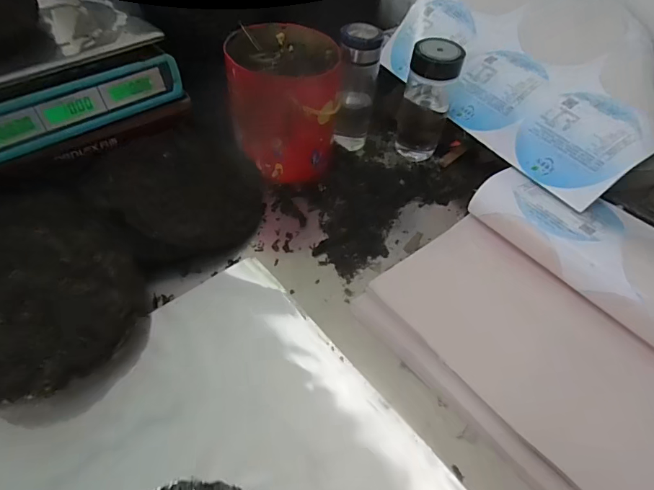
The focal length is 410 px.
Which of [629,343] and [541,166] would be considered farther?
[541,166]

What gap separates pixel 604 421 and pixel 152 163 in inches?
26.56

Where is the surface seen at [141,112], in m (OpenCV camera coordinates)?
(-0.285, -0.204, 0.630)

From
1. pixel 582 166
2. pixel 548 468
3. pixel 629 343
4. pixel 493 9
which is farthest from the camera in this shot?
pixel 493 9

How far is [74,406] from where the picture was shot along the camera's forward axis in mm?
436

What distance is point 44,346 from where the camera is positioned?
40.6 centimetres

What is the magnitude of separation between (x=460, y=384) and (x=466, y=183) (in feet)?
1.170

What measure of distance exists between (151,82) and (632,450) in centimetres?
80.0

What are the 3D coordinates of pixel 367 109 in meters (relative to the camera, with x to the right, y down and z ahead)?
(0.069, -0.231, 0.696)

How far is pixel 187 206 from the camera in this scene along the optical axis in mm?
559

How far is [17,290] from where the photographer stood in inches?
17.17

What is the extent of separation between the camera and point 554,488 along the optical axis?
0.400 metres

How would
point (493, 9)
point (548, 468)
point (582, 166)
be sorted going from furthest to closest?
point (493, 9)
point (582, 166)
point (548, 468)

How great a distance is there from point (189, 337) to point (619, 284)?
51.8cm

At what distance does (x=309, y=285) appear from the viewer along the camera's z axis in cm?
54.3

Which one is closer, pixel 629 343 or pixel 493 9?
pixel 629 343

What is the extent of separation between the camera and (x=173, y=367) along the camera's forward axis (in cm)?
46.4

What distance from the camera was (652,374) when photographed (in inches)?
19.18

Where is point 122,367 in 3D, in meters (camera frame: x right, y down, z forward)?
(-0.223, 0.133, 0.448)

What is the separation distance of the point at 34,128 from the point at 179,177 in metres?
0.196

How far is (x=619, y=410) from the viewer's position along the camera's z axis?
0.493 meters

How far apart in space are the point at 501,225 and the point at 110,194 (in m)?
0.536

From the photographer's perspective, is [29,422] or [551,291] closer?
[29,422]
